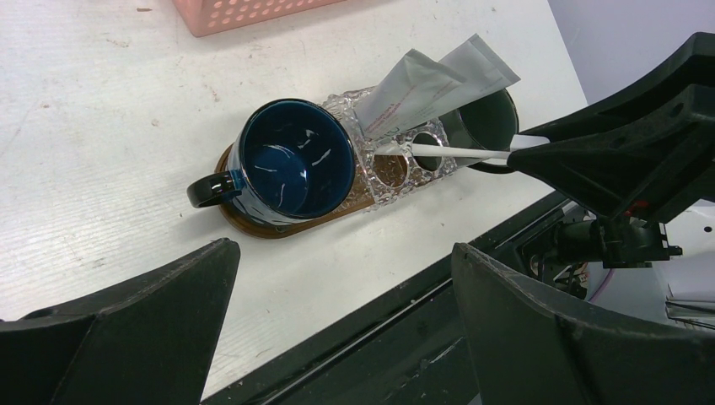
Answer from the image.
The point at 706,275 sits 68.7 cm from the camera.
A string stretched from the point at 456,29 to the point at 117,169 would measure 49.1 cm.
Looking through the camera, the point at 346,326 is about 38.2 cm away.
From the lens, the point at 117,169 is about 30.4 cm away.
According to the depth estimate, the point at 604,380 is 5.8 cm from the camera.
